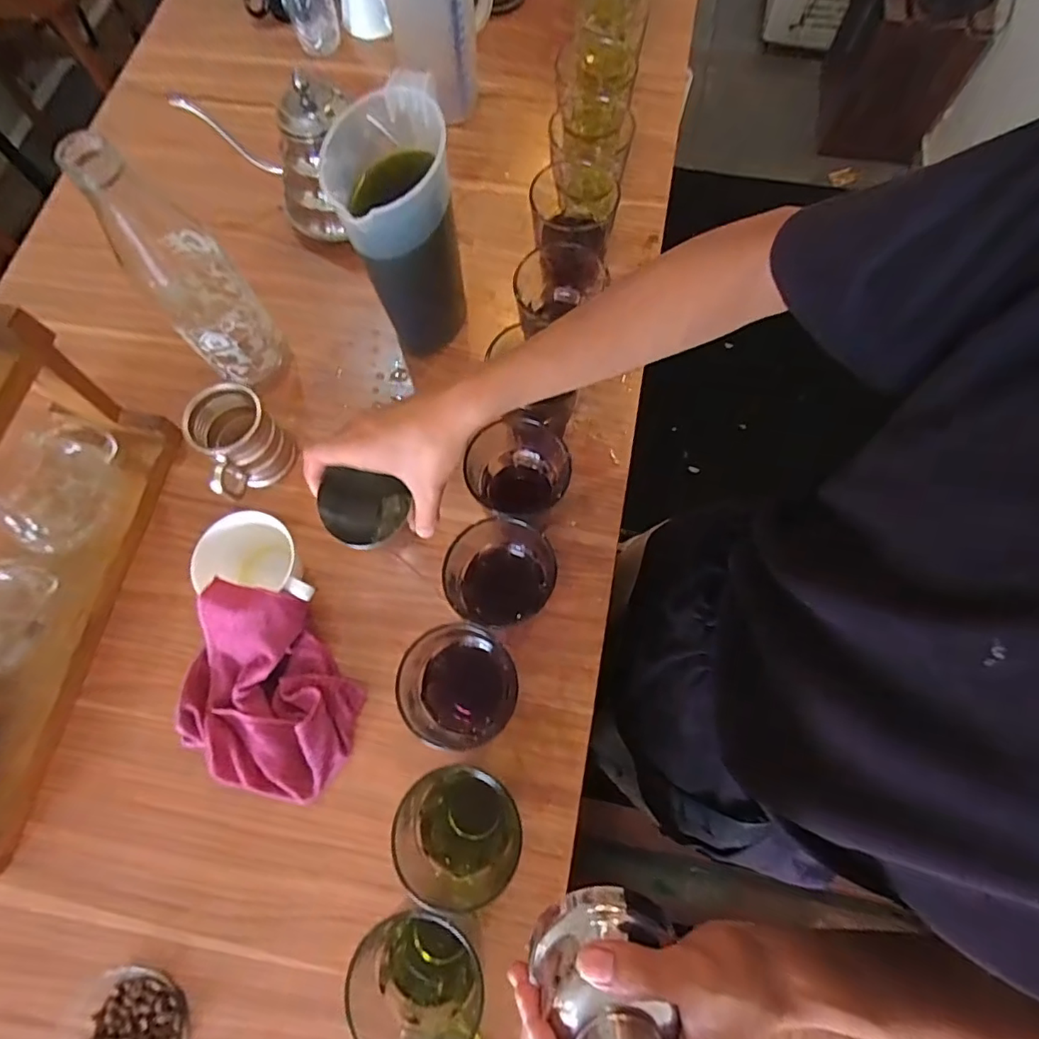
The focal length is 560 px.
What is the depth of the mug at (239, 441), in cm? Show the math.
Opposite edges: (212, 386), (264, 488)
Actual size ≈ 11.6 cm
Apparent size = √((264 - 212)² + (488 - 386)²) = 114 px
Distance = focal length × actual size / apparent size = 560 × 11.6 / 114 = 57.0 cm
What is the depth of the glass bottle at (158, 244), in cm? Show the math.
Opposite edges: (66, 135), (272, 379)
Actual size ≈ 30.0 cm
Apparent size = √((272 - 66)² + (379 - 135)²) = 319 px
Distance = focal length × actual size / apparent size = 560 × 30.0 / 319 = 52.7 cm
